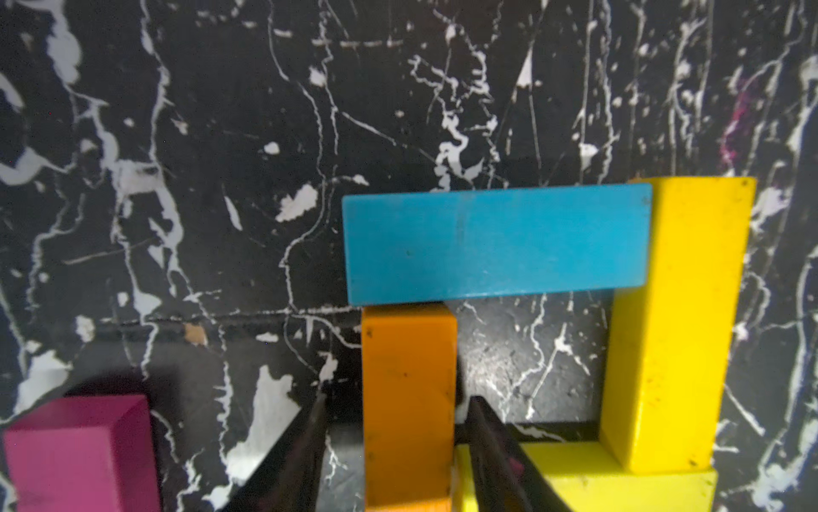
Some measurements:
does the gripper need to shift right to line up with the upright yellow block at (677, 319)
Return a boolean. True
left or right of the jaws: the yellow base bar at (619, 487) Right.
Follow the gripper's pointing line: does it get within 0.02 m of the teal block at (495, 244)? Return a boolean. False
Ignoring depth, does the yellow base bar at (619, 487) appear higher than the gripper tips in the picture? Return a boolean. False.
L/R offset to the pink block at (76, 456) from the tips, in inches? 3.7 in left.
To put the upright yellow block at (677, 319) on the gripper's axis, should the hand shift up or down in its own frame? Up.
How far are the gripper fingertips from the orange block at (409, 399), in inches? 0.5 in.
